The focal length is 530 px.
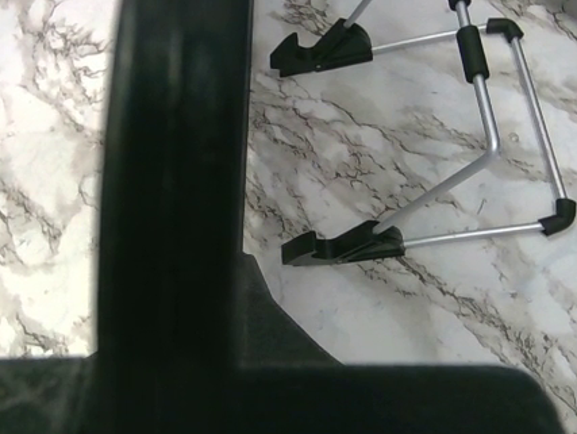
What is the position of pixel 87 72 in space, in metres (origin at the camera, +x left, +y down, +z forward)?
(0.180, -0.130, 0.458)

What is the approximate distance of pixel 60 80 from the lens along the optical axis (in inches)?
18.19

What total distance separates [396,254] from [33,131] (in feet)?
1.073

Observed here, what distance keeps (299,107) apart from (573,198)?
0.615 ft

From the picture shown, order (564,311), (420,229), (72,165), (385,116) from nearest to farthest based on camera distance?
(564,311) → (420,229) → (385,116) → (72,165)

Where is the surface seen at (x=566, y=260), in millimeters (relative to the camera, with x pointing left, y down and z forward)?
(-157, 24, 313)

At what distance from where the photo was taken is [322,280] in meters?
0.342

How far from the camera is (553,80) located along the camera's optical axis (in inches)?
13.95

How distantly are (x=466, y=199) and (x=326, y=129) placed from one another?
0.351 ft

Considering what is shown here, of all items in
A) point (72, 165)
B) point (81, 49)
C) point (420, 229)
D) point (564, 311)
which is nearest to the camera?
point (564, 311)

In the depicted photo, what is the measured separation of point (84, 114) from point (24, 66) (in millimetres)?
102

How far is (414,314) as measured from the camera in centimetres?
32.2

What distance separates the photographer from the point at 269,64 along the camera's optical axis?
41.3cm

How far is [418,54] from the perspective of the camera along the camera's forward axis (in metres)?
0.385

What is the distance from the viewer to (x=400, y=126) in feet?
1.207

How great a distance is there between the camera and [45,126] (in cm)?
44.6

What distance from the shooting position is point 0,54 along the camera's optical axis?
0.496 metres

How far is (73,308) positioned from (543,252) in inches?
12.25

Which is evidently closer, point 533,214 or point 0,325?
point 533,214

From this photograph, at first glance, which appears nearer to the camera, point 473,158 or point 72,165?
point 473,158

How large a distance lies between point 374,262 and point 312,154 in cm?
9.0

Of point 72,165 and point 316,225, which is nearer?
point 316,225

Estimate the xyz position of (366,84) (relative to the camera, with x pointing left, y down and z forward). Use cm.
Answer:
(-5.6, -9.6, 38.6)
